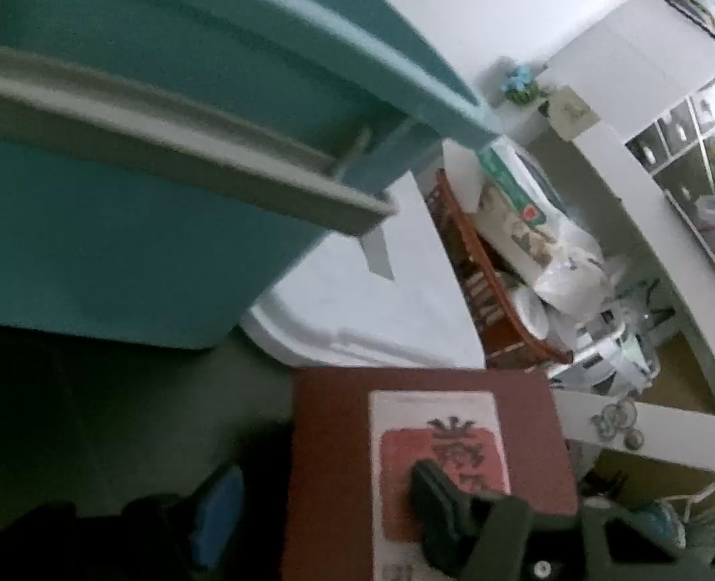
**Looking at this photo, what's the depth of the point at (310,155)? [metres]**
approximately 0.120 m

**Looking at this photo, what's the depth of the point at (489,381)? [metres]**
approximately 0.176 m

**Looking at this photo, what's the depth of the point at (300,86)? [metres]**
approximately 0.104 m

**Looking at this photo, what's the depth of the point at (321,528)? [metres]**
approximately 0.136 m

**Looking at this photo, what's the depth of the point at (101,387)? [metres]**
approximately 0.165 m

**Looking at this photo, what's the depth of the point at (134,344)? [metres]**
approximately 0.185 m

